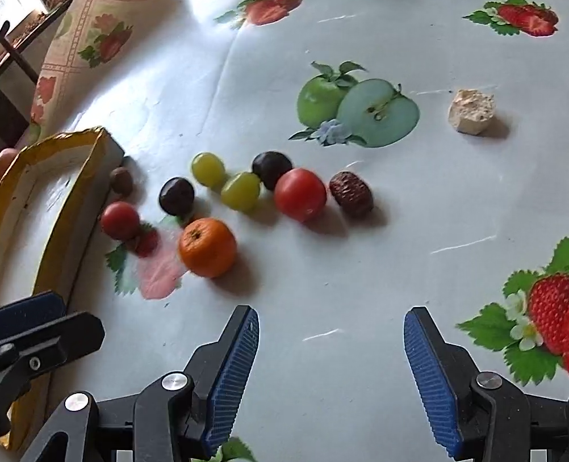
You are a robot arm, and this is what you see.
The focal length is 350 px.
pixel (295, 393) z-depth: 15.8 centimeters
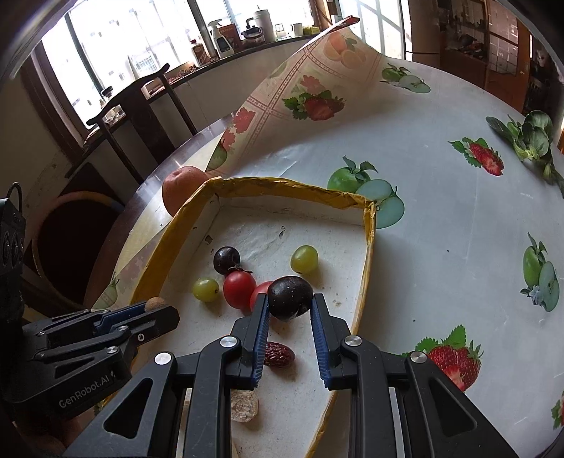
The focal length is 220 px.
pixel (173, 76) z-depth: 84.6 centimeters
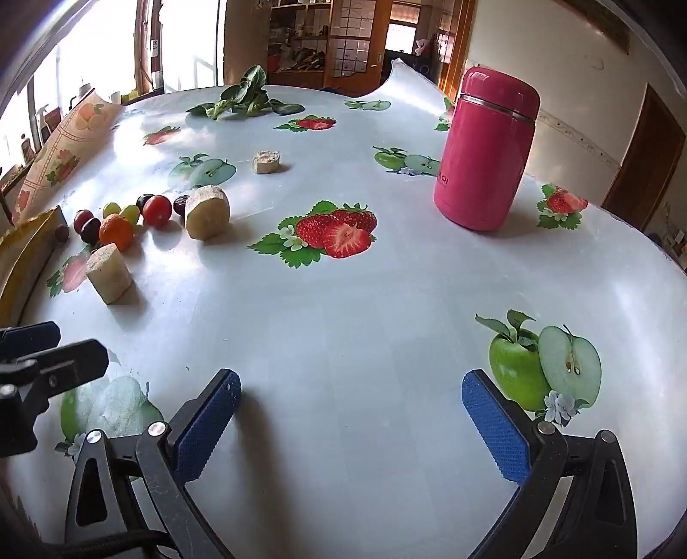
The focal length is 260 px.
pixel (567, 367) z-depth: 11.4 centimeters
